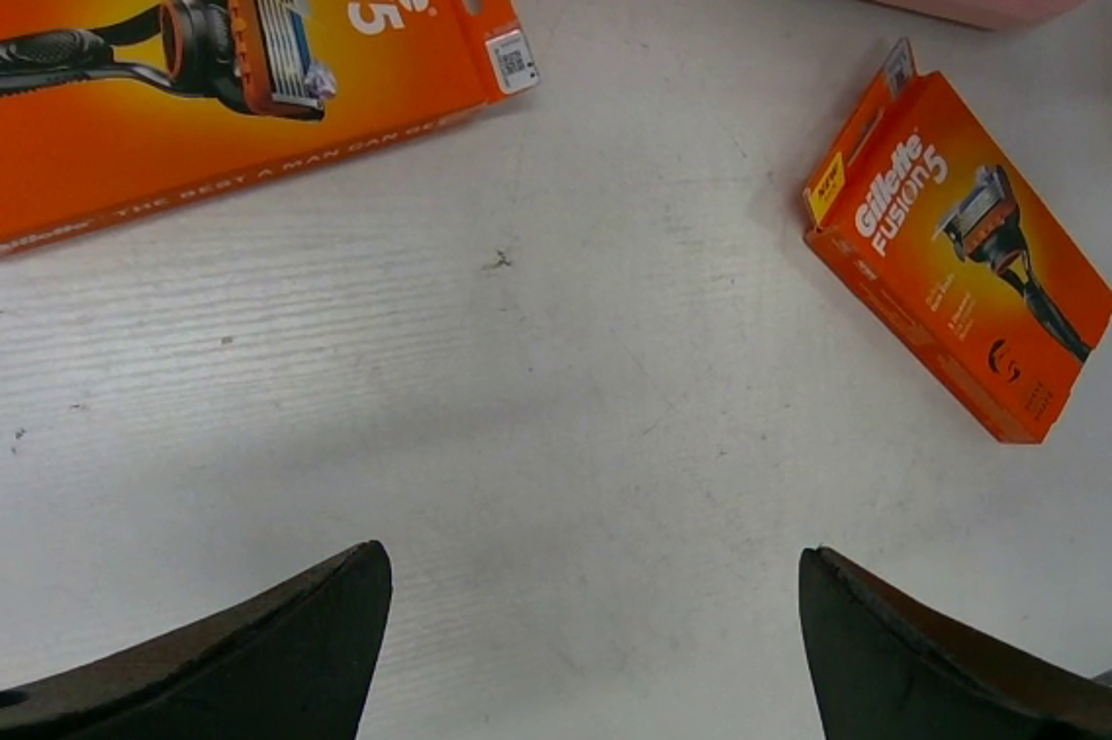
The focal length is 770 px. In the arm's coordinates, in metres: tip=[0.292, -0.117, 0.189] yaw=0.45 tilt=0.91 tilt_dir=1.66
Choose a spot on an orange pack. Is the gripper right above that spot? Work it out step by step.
Orange pack: at (932, 228)
Where the gripper would land: (437, 492)
Offset right in the picture ≈ 0.231 m
Offset up in the picture ≈ 0.124 m
Picture right, in the arm's axes = (cos(yaw), sin(yaw)) = (cos(0.45), sin(0.45)) = (0.900, 0.435)
Picture up, in the arm's axes = (-sin(yaw), cos(yaw)) = (-0.435, 0.900)
Move = offset right × picture right + offset up × picture up = 0.231 × (0.900, 0.435) + 0.124 × (-0.435, 0.900) = (0.154, 0.212) m
New position = tip + move = (0.292, -0.117) + (0.154, 0.212) = (0.446, 0.095) m
Distance to move = √(0.154² + 0.212²) = 0.262 m
Lined up (within 0.02 m)? 0.262 ≥ 0.02, so no
